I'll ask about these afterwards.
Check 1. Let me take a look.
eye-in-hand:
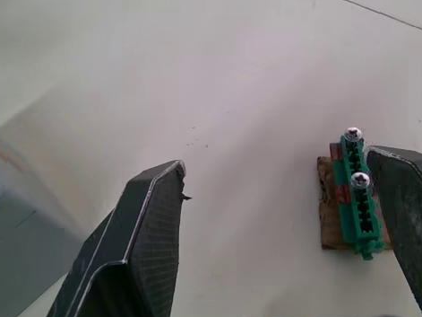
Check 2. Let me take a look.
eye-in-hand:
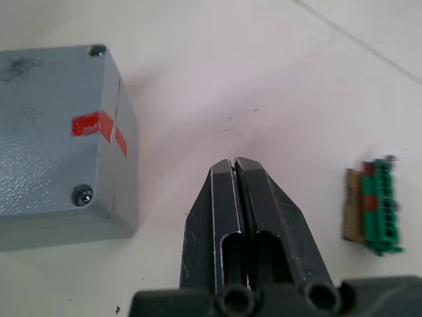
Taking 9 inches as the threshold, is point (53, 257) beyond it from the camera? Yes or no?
no
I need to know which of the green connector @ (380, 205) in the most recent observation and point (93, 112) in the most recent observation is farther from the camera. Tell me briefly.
I think the green connector @ (380, 205) in the most recent observation.
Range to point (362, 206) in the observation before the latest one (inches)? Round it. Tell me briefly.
Roughly 5 inches from the viewpoint.
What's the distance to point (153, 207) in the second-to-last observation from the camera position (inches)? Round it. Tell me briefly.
3 inches from the camera.
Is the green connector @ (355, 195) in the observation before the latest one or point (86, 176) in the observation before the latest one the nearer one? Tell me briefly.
That's the green connector @ (355, 195) in the observation before the latest one.
